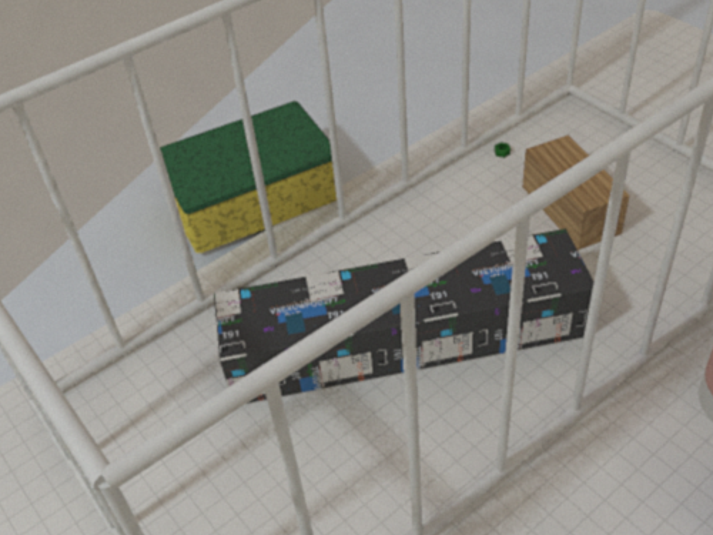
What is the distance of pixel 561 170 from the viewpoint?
485 millimetres

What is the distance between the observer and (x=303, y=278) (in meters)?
0.429

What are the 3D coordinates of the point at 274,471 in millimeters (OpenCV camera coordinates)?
(-38, 95, 397)

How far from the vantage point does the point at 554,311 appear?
41.7 centimetres

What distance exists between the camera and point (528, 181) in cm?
51.2

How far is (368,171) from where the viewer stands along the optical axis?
0.544m

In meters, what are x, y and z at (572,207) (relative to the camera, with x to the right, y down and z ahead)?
(0.120, -0.033, 0.471)

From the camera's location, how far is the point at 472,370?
1.407 feet

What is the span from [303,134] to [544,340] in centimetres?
19.1

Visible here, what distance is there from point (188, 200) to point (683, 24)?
0.403 m

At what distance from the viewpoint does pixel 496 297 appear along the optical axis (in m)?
0.411

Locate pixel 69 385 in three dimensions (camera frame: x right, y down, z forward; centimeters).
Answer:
(-14.7, 6.1, 43.6)

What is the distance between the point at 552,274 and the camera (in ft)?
1.373

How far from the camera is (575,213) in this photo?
1.543ft
